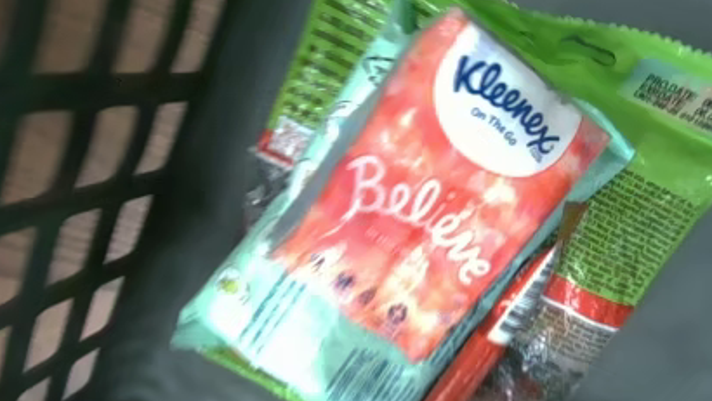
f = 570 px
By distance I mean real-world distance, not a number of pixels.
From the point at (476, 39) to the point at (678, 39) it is 0.08 m.
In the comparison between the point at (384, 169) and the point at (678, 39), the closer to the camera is the point at (384, 169).
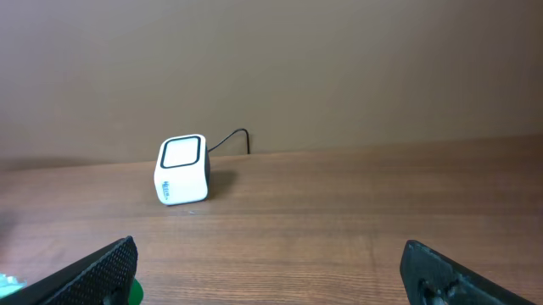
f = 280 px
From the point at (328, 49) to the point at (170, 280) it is 0.47 m.
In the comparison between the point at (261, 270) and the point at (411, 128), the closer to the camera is the point at (261, 270).
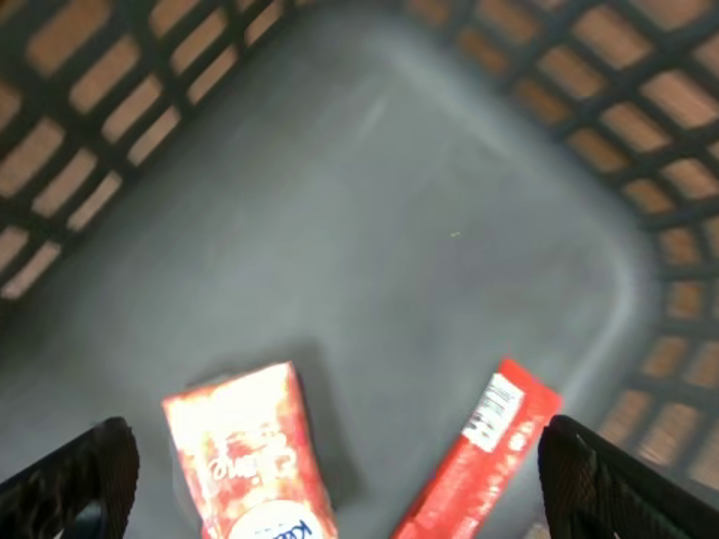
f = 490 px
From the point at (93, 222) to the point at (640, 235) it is 0.26 m.
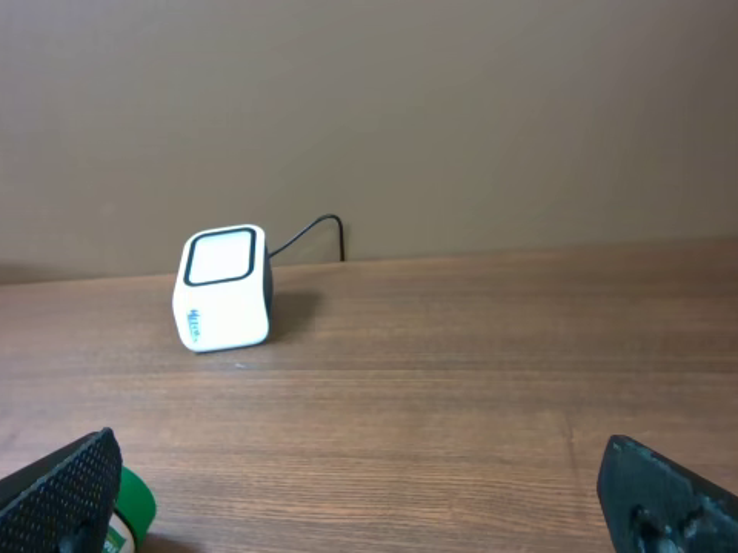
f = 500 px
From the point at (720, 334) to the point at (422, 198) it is 0.32 m.
